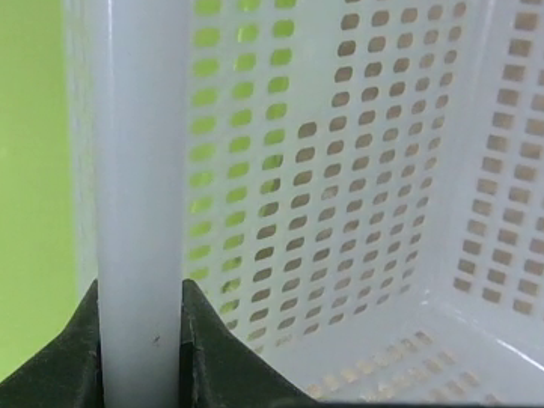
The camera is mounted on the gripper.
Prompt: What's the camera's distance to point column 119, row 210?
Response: 0.096 meters.

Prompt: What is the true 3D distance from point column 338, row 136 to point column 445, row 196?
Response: 0.077 meters.

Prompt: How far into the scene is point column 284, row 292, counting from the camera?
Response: 0.265 meters.

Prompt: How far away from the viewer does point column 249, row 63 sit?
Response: 0.220 meters.

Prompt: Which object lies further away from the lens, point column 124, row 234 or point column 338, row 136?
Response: Point column 338, row 136.

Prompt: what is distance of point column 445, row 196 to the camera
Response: 0.309 meters.

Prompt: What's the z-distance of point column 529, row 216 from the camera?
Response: 0.299 meters.

